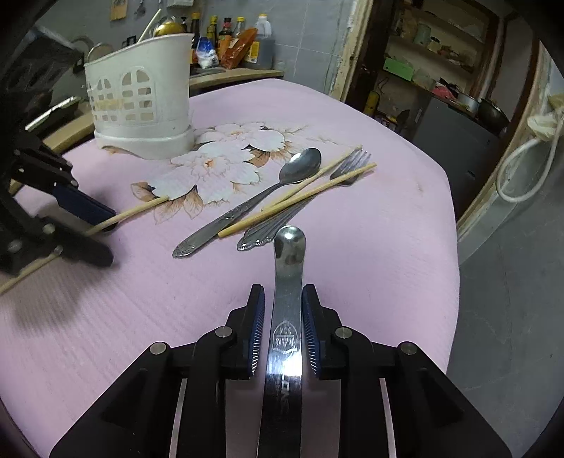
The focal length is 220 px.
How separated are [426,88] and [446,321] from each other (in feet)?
6.477

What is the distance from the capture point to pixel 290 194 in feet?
0.596

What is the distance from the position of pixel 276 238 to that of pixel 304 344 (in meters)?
0.071

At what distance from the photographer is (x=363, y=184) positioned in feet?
0.680

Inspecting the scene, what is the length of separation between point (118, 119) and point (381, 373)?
29.6 centimetres

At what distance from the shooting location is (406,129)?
42.62 inches

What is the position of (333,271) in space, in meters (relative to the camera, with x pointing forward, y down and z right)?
(0.135, 0.023, 0.034)

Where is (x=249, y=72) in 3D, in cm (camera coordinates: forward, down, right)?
(58.0, -55.2, -10.4)

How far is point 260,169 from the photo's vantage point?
0.659 feet

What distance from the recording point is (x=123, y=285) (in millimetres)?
106

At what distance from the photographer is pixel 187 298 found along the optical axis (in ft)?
0.365

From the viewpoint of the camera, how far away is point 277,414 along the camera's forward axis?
73 mm

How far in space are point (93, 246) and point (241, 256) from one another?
0.320ft

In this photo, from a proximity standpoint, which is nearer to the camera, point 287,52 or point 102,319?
point 102,319

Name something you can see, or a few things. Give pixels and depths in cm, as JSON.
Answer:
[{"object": "white cutlery basket", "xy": [141, 102], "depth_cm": 14.9}, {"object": "fork", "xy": [349, 166], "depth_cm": 22.5}, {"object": "flat steel spoon", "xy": [287, 317], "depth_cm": 11.1}, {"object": "pink floral cloth", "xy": [353, 282], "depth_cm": 13.1}, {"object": "large spoon", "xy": [247, 208], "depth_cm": 16.5}]

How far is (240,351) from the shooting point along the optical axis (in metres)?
0.072

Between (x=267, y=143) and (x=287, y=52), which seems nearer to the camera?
(x=267, y=143)

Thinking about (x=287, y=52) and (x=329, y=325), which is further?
(x=287, y=52)
